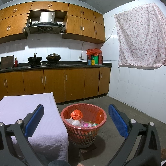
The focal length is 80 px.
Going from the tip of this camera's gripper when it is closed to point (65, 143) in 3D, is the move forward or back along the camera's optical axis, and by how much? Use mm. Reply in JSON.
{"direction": "forward", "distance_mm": 147}

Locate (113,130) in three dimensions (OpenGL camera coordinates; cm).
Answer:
(40.9, -61.4, -84.3)

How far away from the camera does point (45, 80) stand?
1237mm

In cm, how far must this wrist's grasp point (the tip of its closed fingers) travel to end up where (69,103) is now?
149.5

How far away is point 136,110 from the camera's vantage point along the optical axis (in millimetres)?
1240

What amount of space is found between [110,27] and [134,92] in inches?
67.96

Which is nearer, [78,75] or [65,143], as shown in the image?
[65,143]

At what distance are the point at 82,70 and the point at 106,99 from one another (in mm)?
924

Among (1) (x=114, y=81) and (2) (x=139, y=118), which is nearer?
(2) (x=139, y=118)

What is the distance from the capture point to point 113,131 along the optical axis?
2.665 ft

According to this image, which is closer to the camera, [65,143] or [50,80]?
[65,143]

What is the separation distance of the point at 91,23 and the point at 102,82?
60.46 inches

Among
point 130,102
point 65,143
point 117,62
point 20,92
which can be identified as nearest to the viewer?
point 65,143

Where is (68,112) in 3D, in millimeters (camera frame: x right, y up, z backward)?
(-99, -209, -516)

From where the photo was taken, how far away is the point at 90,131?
1.133 feet

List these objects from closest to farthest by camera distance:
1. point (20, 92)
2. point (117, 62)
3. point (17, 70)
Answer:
point (17, 70) < point (20, 92) < point (117, 62)

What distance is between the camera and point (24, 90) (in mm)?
1083

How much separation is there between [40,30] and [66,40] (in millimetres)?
722

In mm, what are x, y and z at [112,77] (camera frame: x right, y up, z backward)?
(730, 148, -1871)

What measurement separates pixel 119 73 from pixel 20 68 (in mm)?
1993

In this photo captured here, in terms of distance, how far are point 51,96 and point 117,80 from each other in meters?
1.546

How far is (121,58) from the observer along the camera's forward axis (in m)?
1.531

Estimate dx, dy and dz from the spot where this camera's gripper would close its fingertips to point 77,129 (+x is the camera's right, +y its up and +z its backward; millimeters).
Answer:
(-11, -186, -199)

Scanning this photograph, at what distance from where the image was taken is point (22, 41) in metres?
1.250

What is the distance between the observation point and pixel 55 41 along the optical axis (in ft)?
5.427

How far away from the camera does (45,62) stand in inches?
65.09

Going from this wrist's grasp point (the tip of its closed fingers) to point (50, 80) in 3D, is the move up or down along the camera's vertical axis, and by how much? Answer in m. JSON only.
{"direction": "up", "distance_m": 0.084}
